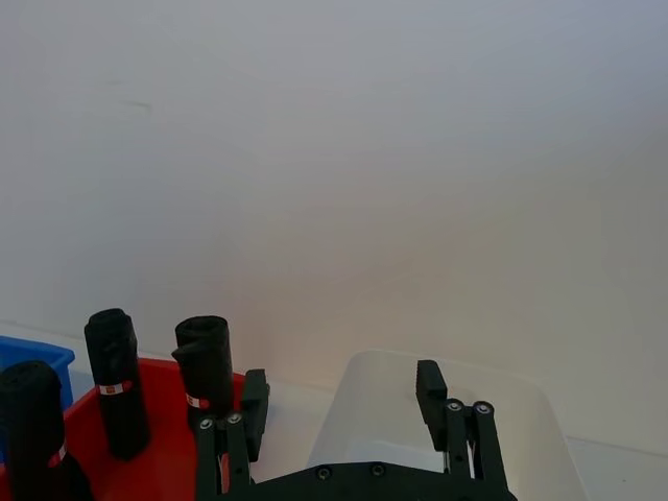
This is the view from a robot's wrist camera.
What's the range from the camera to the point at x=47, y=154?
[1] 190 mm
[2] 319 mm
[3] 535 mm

3

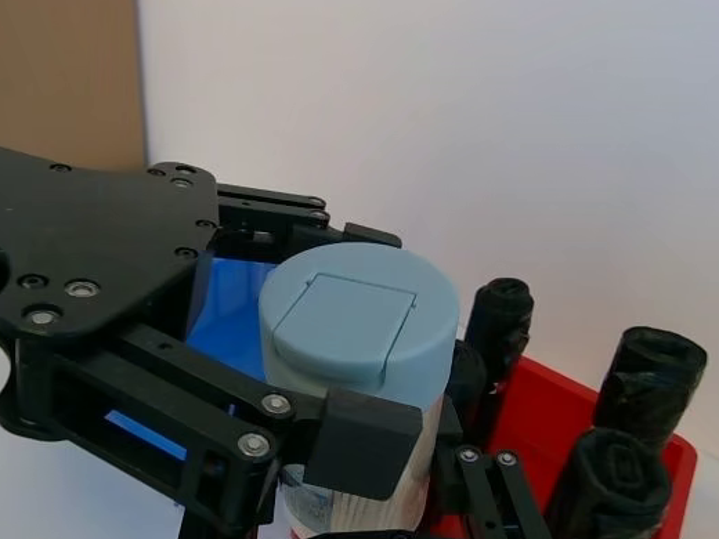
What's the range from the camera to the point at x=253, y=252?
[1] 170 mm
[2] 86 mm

1

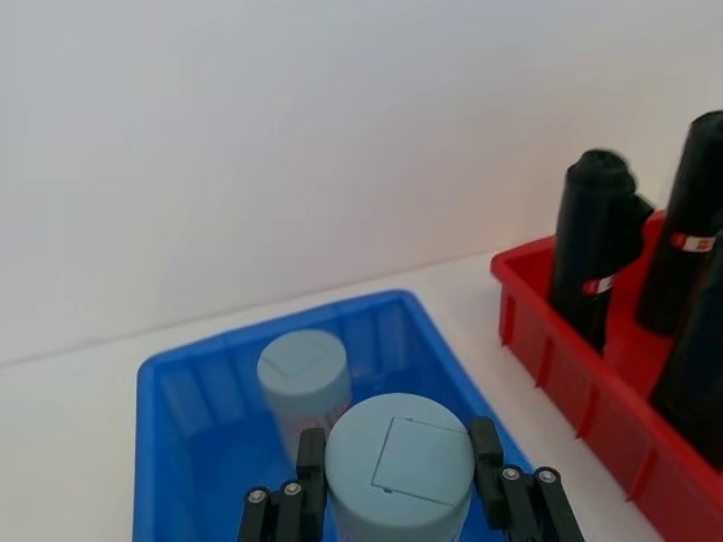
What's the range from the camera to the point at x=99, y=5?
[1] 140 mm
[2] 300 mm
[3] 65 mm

2

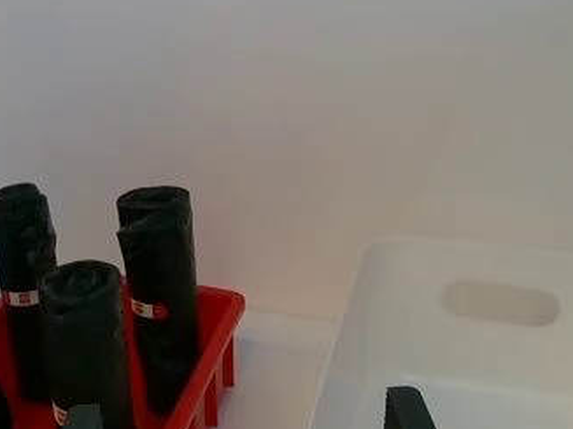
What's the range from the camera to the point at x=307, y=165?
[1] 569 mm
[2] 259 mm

1

